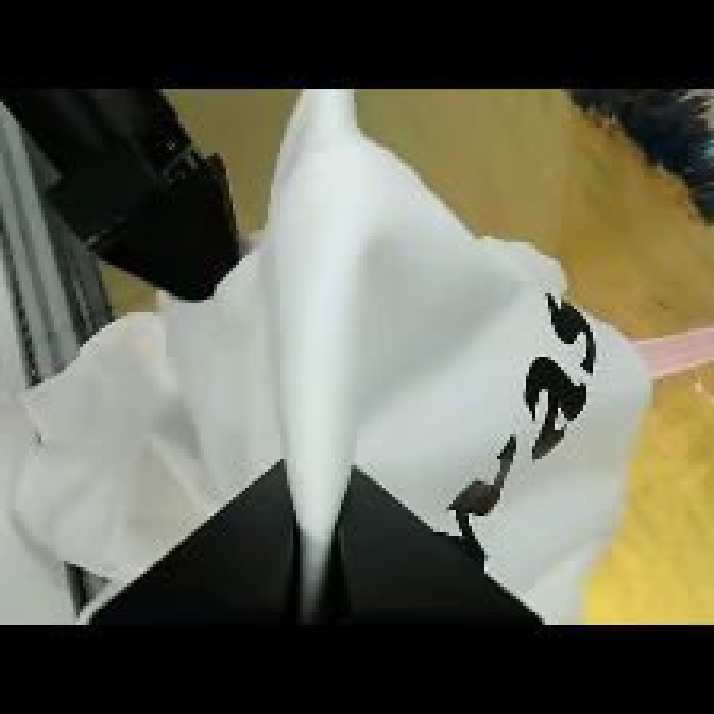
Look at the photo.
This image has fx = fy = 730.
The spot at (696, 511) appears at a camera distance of 43.2cm.
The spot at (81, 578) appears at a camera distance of 46.7cm.
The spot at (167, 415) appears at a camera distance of 50.0cm.
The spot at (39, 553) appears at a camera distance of 47.6cm.
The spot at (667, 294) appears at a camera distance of 54.5cm.
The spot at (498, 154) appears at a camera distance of 66.0cm.
